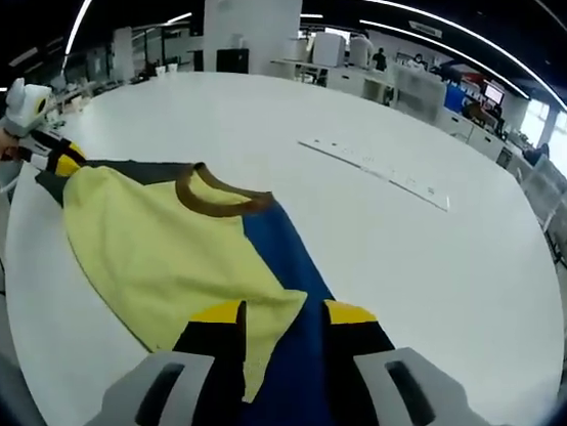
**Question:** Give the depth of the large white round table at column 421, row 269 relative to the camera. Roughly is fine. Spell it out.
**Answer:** twenty centimetres

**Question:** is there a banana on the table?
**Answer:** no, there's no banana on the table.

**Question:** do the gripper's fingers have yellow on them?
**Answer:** yes, they have yellow tips.

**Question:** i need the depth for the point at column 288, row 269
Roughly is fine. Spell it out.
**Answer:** nineteen centimetres

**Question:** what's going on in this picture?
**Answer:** a yellow and blue shirt with a brown collar is lying on a white table in an office-like room, with gripper jaws reaching toward it.

